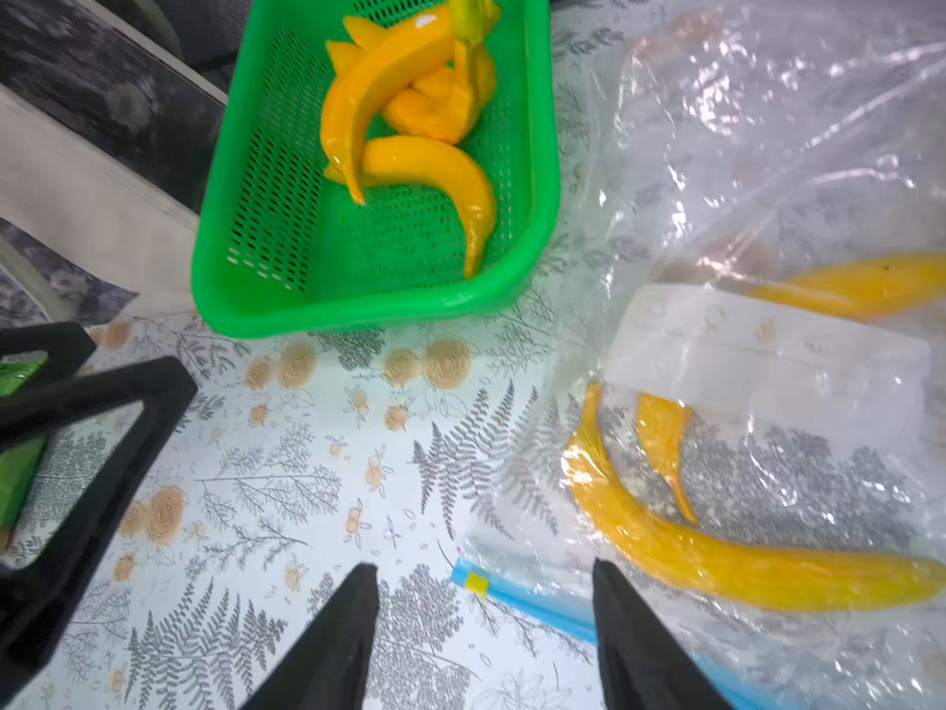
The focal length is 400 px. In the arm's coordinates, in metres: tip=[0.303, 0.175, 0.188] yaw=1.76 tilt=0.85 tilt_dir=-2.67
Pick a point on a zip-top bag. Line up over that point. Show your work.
Zip-top bag: at (796, 492)
Going straight down, the gripper lands at: (564, 538)
Offset right in the image: about 0.132 m
Offset up in the image: about 0.026 m
Image right, in the arm's axes = (cos(yaw), sin(yaw)) = (cos(1.76), sin(1.76)) = (-0.188, 0.982)
Image up, in the arm's axes = (-sin(yaw), cos(yaw)) = (-0.982, -0.188)
Move = offset right * image right + offset up * image up = 0.132 * (-0.188, 0.982) + 0.026 * (-0.982, -0.188) = (-0.050, 0.125) m
New position = tip + move = (0.303, 0.175) + (-0.050, 0.125) = (0.253, 0.300) m
Length of the move = sqrt((-0.050)^2 + 0.125^2) = 0.135 m
Already lined up (within 0.02 m)? 0.135 >= 0.02, so no
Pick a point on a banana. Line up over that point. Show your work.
Banana: at (734, 565)
Going straight down, the gripper lands at: (564, 538)
Offset right in the image: about 0.091 m
Offset up in the image: about -0.009 m
Image right, in the arm's axes = (cos(yaw), sin(yaw)) = (cos(1.76), sin(1.76)) = (-0.188, 0.982)
Image up, in the arm's axes = (-sin(yaw), cos(yaw)) = (-0.982, -0.188)
Move = offset right * image right + offset up * image up = 0.091 * (-0.188, 0.982) + (-0.009) * (-0.982, -0.188) = (-0.008, 0.091) m
New position = tip + move = (0.303, 0.175) + (-0.008, 0.091) = (0.295, 0.266) m
Length of the move = sqrt((-0.008)^2 + 0.091^2) = 0.091 m
Already lined up (within 0.02 m)? 0.091 >= 0.02, so no
